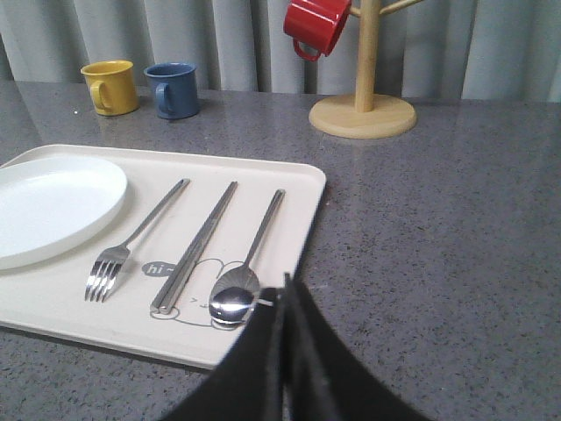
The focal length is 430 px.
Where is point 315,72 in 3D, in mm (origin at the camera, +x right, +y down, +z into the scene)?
(63, -216, 729)

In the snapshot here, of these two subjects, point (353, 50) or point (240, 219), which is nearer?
point (240, 219)

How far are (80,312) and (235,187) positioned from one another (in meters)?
0.198

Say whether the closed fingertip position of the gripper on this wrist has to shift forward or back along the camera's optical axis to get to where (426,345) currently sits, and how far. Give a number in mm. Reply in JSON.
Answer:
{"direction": "forward", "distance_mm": 167}

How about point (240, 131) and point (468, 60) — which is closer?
point (240, 131)

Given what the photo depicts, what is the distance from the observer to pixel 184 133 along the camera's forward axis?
59.8 centimetres

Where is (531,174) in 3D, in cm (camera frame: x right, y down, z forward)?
(26.8, -2.8, 46.1)

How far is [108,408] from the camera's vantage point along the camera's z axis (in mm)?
257

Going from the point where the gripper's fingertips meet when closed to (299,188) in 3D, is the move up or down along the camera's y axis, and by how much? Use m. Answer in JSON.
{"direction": "up", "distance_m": 0.045}

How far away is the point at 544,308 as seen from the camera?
0.305 meters

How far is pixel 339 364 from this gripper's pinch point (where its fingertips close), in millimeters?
41

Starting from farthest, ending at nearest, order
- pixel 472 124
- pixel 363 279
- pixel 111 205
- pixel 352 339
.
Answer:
pixel 472 124 → pixel 111 205 → pixel 363 279 → pixel 352 339

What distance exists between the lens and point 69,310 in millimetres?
325

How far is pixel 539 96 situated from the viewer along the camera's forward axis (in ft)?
2.114

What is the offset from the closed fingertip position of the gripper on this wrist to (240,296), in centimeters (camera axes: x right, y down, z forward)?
(-3.0, 3.8, 19.8)

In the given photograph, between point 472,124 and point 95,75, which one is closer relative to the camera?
point 472,124

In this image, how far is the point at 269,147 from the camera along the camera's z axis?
548mm

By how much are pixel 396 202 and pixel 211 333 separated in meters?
0.227

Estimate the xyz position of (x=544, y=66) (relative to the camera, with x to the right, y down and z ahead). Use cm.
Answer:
(38.3, -19.2, 62.4)

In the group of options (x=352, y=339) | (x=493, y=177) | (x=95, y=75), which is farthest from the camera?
(x=95, y=75)

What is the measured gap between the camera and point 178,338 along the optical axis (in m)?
0.298

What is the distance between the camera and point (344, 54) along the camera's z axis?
0.691 m

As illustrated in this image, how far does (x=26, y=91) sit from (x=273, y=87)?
0.454 meters

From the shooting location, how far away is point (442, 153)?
51.2 cm

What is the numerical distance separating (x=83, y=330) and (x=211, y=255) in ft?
0.364

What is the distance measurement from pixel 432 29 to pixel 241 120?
0.307m

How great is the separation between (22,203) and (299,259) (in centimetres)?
30.5
